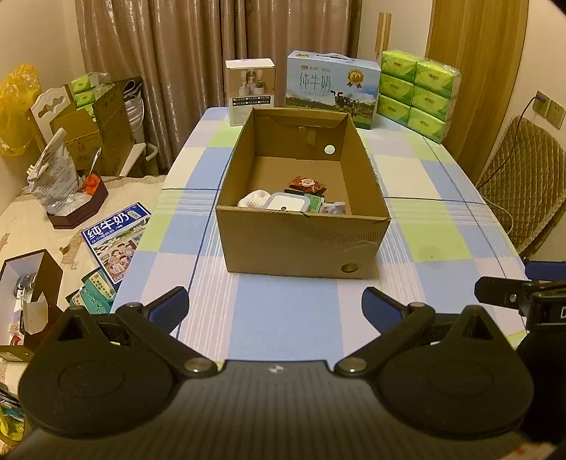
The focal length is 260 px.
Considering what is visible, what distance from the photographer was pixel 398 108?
0.777 m

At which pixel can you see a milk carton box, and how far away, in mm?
(333, 88), 689 mm

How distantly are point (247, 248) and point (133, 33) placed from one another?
1673 mm

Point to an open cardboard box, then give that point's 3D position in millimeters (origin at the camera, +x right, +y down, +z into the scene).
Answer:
(301,240), at (32, 20, 330)

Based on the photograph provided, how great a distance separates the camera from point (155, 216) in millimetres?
479

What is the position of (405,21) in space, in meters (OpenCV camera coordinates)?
(0.513, -0.805, 0.715)

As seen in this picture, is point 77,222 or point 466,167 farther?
point 466,167

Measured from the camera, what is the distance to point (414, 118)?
74.8 cm

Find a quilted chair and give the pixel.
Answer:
[524, 184]

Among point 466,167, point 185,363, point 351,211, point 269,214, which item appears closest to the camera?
point 185,363

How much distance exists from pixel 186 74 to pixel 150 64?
0.827ft

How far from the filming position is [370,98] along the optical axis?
0.683 meters

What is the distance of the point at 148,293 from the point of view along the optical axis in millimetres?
361

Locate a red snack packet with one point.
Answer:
(306,184)

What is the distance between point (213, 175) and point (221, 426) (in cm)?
56.7

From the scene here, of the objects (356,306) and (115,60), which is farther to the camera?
(115,60)

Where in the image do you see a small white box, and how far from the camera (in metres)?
[250, 90], 0.668 metres

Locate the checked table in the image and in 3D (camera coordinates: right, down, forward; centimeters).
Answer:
[283,318], at (1.0, 12.7, 34.5)

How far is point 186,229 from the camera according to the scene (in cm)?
45.7

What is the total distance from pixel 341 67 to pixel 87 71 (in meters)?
1.753

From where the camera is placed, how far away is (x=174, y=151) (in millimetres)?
1781

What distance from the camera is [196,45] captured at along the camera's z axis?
4.196 ft

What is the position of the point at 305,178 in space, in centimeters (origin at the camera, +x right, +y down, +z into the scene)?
(6.2, -9.6, 54.2)
